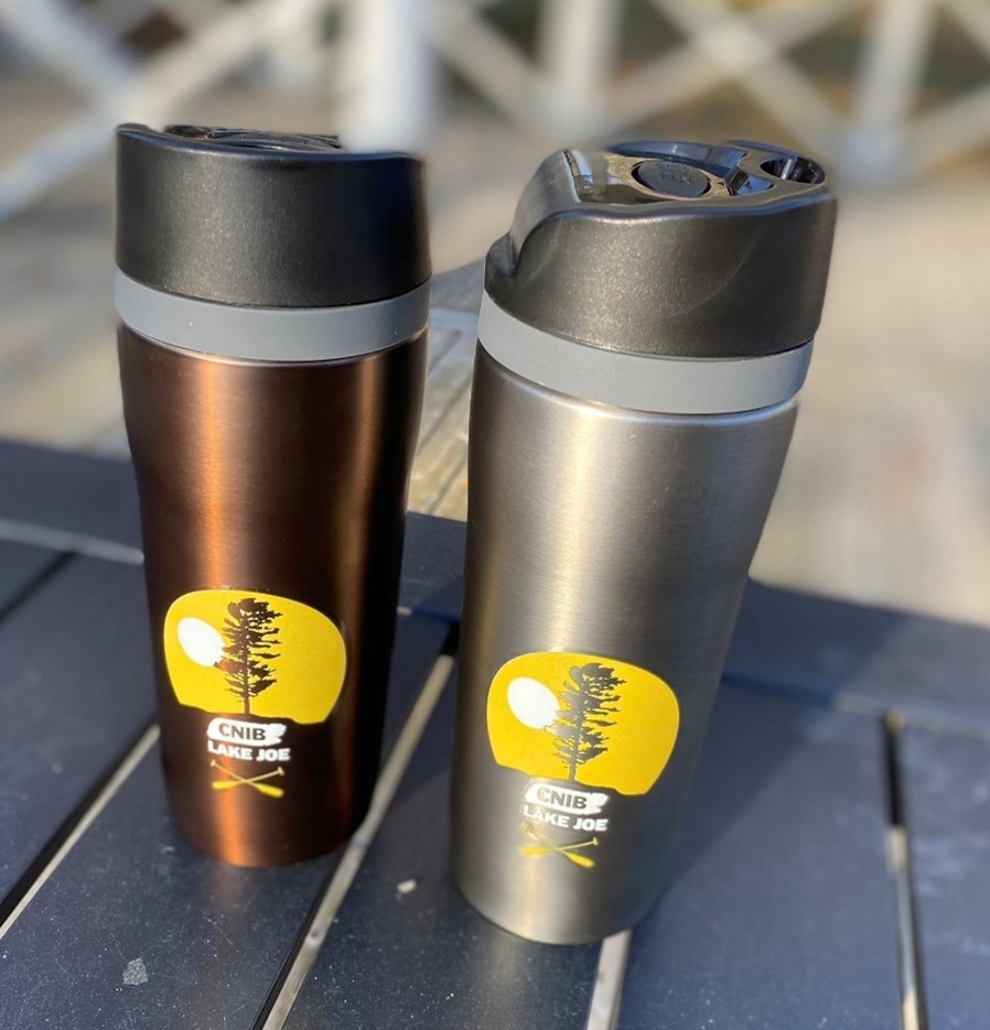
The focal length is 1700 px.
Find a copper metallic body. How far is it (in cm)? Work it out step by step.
Pixel: (287, 538)
Edges: (269, 361), (287, 859)
Apparent size = √((287 − 269)² + (859 − 361)²) = 498 px
True size ≈ 12.9 cm
Depth = focal length × true size / apparent size = 1700 × 12.9 / 498 = 44.0 cm
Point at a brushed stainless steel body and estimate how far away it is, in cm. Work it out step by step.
Pixel: (606, 593)
Edges: (545, 941), (633, 412)
Apparent size = √((633 − 545)² + (941 − 412)²) = 536 px
True size ≈ 13.2 cm
Depth = focal length × true size / apparent size = 1700 × 13.2 / 536 = 41.9 cm
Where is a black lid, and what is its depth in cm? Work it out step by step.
Pixel: (670, 248)
Edges: (488, 255), (829, 245)
Apparent size = √((829 − 488)² + (255 − 245)²) = 341 px
True size ≈ 7.6 cm
Depth = focal length × true size / apparent size = 1700 × 7.6 / 341 = 37.9 cm
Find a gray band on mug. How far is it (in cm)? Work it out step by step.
Pixel: (639, 372)
Edges: (481, 343), (795, 392)
Apparent size = √((795 − 481)² + (392 − 343)²) = 318 px
True size ≈ 7.3 cm
Depth = focal length × true size / apparent size = 1700 × 7.3 / 318 = 39.0 cm
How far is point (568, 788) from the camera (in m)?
0.45
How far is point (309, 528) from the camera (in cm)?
43.7
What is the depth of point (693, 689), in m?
0.44
